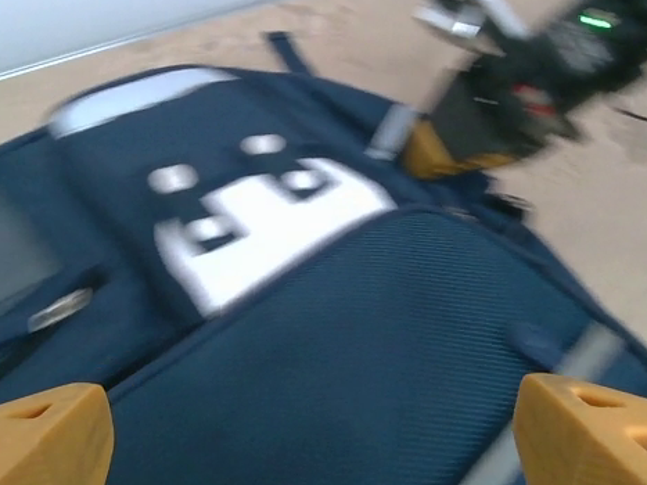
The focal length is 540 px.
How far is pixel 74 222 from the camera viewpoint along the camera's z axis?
0.866ft

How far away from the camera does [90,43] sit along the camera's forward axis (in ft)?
1.84

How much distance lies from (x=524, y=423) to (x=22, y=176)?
11.31 inches

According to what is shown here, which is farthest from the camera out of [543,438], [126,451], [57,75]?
[57,75]

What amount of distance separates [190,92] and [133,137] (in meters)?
0.06

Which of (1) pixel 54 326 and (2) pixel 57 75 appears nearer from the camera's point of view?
(1) pixel 54 326

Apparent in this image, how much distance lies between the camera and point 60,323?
238mm

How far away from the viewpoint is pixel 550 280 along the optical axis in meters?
0.23

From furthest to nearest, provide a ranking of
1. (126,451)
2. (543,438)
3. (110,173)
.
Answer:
(110,173) → (126,451) → (543,438)

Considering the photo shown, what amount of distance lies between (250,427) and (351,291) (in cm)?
6.7

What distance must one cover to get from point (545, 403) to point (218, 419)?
5.35 inches

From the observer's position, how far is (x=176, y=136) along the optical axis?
0.976 feet

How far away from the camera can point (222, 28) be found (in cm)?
54.3

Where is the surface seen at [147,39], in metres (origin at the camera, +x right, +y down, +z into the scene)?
(-0.175, -0.201, 0.517)

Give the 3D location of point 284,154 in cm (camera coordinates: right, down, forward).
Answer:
(-2.2, -4.9, 29.8)

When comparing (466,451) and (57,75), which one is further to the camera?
(57,75)

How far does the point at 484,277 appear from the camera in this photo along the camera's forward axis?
0.767 ft

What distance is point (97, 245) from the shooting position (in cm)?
25.3

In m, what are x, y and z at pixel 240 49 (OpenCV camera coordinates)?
(-0.082, -0.191, 0.520)

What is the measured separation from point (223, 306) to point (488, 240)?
0.12m

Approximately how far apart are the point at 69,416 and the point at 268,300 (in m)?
0.14

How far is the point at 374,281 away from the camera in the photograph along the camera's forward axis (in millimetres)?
231

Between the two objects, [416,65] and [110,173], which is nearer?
[110,173]
